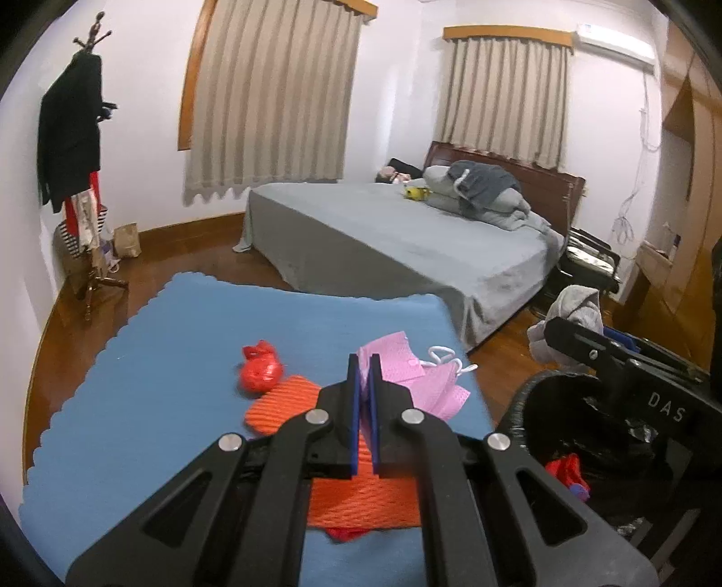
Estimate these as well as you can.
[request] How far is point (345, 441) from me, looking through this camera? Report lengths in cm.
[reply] The camera sees point (345, 441) at a depth of 7.3cm.
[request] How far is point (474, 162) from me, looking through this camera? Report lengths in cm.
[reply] The camera sees point (474, 162) at a depth of 163.8cm.
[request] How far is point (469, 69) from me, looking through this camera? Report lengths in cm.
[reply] The camera sees point (469, 69) at a depth of 210.1cm.
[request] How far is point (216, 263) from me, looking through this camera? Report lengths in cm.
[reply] The camera sees point (216, 263) at a depth of 174.7cm.
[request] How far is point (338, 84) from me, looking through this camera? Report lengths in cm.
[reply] The camera sees point (338, 84) at a depth of 216.3cm.
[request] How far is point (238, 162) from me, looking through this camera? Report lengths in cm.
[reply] The camera sees point (238, 162) at a depth of 200.3cm.
